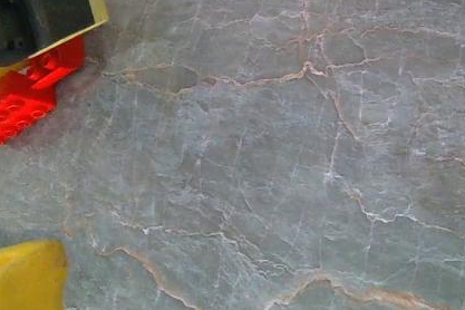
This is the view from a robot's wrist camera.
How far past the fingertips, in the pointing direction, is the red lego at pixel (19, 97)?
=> 17.9 cm.
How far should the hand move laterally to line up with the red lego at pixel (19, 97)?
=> Left by 17.0 cm.
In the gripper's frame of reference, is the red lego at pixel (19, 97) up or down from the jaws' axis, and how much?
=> Down by 4.8 cm.
